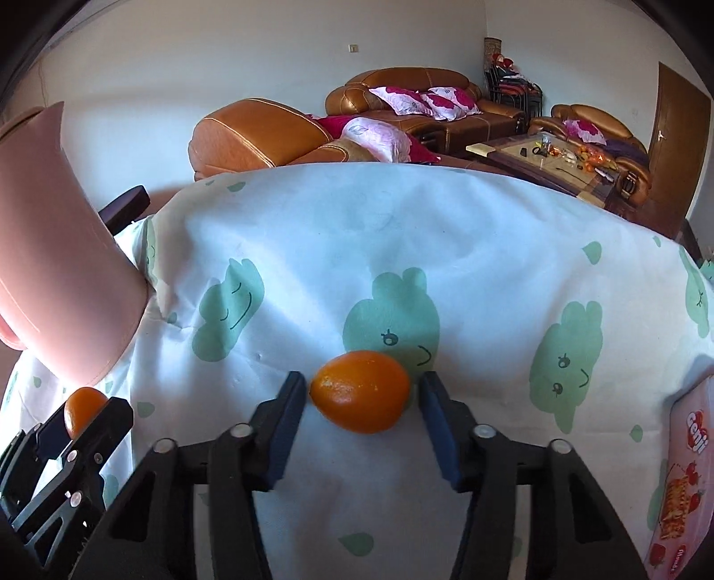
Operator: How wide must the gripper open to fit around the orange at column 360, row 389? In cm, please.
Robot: Approximately 3.7 cm.
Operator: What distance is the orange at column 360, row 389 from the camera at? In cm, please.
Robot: Approximately 9.8 cm.
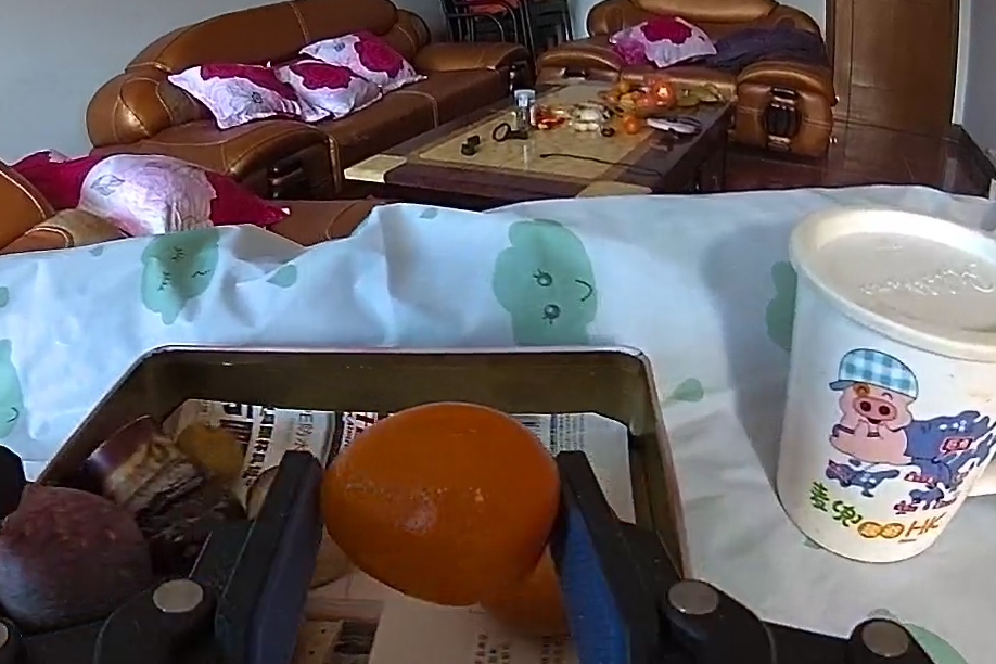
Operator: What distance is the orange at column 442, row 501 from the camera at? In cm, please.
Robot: Approximately 9.9 cm.
